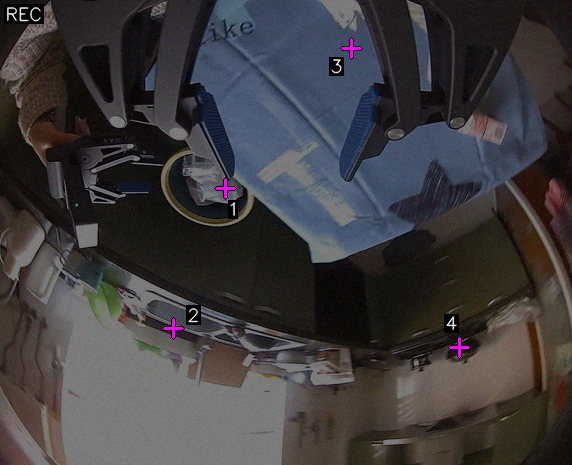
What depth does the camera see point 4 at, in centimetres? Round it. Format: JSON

{"answer_cm": 112}

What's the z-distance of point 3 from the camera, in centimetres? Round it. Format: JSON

{"answer_cm": 21}

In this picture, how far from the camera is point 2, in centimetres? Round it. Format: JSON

{"answer_cm": 101}

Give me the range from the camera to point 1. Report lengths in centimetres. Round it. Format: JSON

{"answer_cm": 51}

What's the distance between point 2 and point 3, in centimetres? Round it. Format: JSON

{"answer_cm": 133}

